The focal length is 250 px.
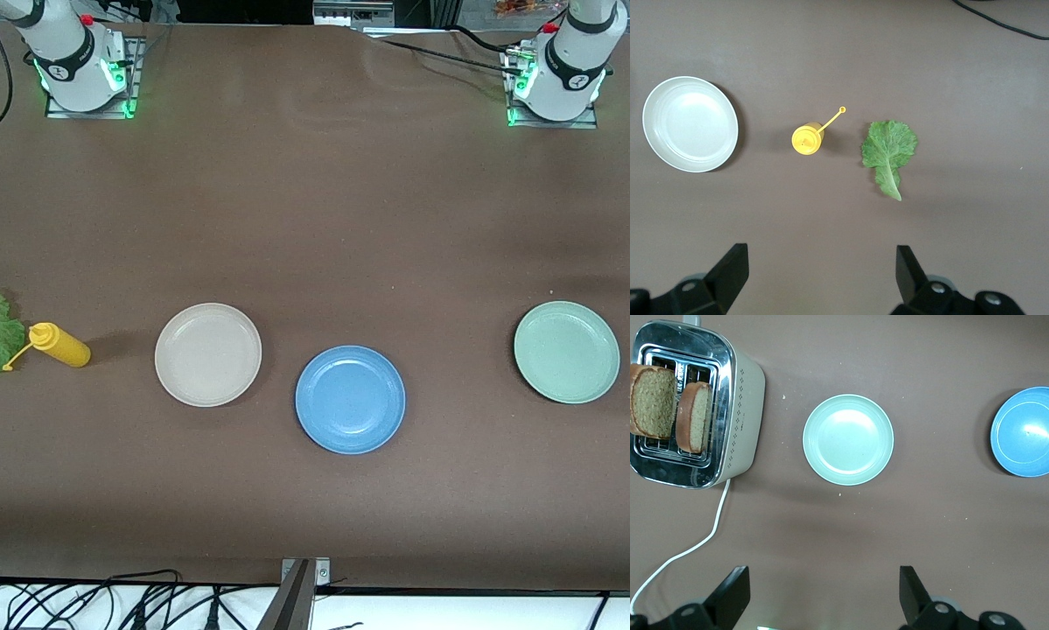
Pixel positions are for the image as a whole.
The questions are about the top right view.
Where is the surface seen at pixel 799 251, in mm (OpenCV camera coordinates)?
(-101, 222, 608)

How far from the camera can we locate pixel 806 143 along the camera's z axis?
1.321 feet

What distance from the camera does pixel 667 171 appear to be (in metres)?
0.567

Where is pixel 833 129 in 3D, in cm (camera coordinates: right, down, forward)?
(-1.7, -6.4, 55.1)

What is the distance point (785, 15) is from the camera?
50.4 centimetres

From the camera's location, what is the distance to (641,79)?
527mm

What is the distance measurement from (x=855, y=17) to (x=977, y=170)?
42.0cm

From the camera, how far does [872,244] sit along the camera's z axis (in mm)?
605

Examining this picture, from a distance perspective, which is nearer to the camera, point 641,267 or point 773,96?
point 773,96

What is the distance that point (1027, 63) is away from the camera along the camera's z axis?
0.523 m

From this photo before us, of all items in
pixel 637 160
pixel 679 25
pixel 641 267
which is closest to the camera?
pixel 679 25

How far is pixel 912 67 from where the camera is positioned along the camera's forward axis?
525 millimetres

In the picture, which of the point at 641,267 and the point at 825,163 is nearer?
the point at 825,163

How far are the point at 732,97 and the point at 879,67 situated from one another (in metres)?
0.315

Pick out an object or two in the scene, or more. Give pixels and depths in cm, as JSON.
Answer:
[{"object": "lettuce", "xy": [888, 150], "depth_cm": 53.8}]

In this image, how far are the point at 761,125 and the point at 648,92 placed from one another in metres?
0.246

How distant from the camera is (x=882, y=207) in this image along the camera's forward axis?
23.11 inches

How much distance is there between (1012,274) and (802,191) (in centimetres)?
55.7
